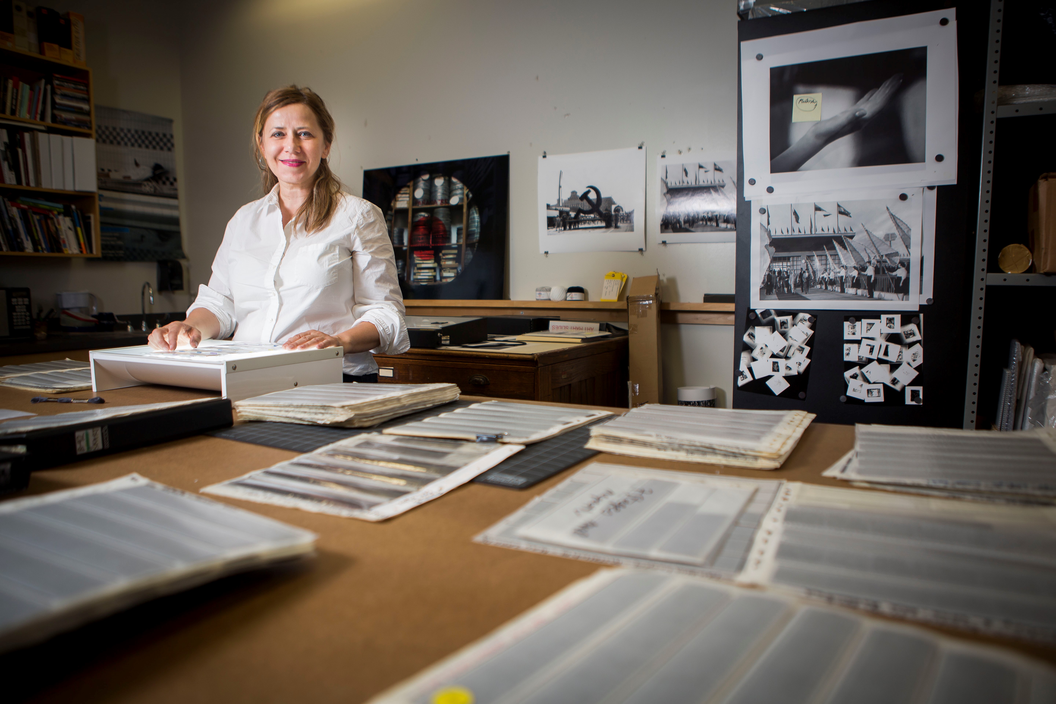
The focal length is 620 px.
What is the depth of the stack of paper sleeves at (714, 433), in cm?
82.7
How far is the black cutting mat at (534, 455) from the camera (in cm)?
78.3
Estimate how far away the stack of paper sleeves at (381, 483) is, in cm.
72.2
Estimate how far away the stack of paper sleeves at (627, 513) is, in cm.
56.5
